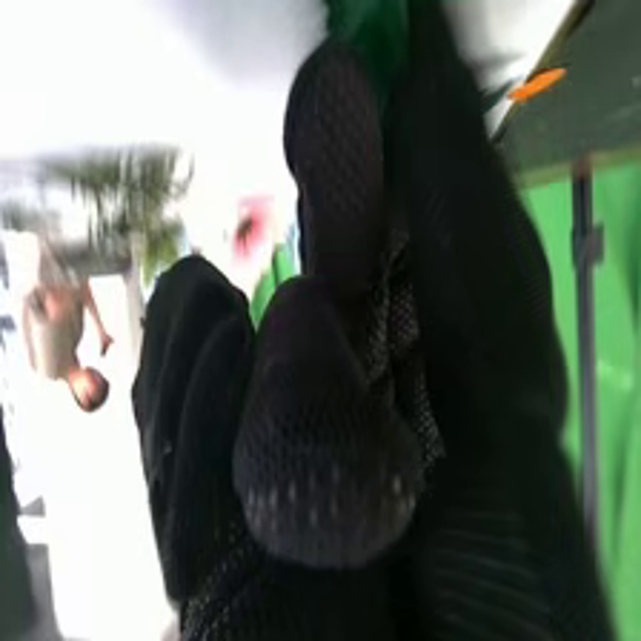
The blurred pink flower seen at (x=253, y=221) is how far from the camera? about 24.0 cm
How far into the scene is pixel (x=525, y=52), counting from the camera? about 12.8 cm
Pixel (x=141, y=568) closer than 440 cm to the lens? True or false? true
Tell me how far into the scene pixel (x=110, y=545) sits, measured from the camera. about 288.2 cm
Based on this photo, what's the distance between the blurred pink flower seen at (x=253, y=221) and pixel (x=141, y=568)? about 331.7 cm
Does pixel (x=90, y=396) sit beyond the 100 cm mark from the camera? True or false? true
